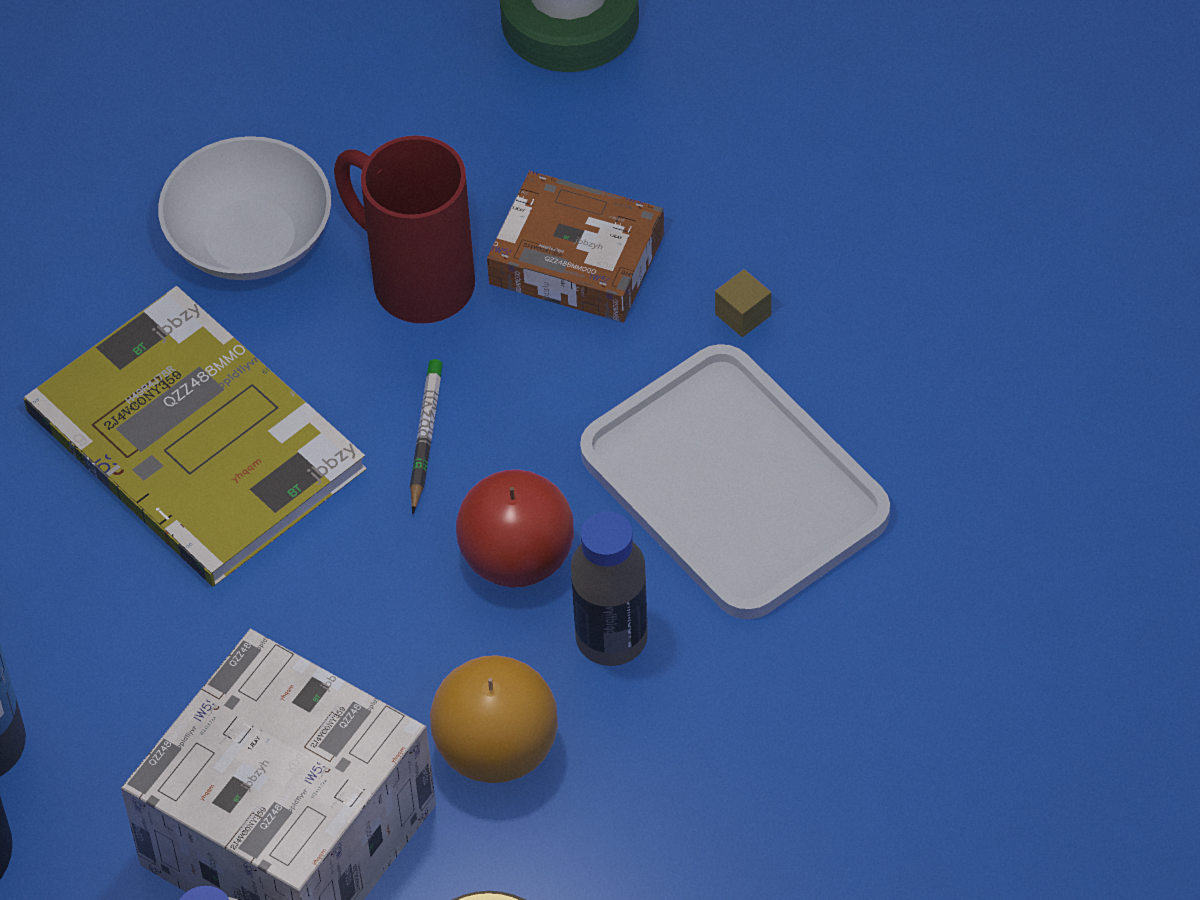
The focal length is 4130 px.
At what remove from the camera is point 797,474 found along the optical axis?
8.386 feet

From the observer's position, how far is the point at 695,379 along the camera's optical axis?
8.526 feet

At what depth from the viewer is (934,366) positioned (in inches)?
102.48

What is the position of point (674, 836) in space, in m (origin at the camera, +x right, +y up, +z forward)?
(0.044, -0.226, 2.418)

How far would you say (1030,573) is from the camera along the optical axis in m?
2.514

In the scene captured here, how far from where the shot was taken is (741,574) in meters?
2.516

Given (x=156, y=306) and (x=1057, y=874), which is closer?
(x=1057, y=874)

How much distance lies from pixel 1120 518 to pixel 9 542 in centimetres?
68.4

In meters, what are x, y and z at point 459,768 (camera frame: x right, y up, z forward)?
(-0.082, -0.186, 2.410)

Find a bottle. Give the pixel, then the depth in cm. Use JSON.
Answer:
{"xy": [609, 591], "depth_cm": 241.9}

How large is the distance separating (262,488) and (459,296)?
0.188 metres

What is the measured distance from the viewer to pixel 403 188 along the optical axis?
2616 millimetres

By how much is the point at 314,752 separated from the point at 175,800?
0.083 meters

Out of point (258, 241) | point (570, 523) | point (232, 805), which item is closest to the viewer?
point (232, 805)

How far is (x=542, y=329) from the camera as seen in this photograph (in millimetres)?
2628

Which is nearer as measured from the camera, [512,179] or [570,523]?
[570,523]

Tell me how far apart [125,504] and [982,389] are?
1.771ft

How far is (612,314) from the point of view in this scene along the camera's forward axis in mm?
2625

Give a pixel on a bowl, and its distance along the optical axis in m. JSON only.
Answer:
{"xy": [245, 207], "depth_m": 2.685}
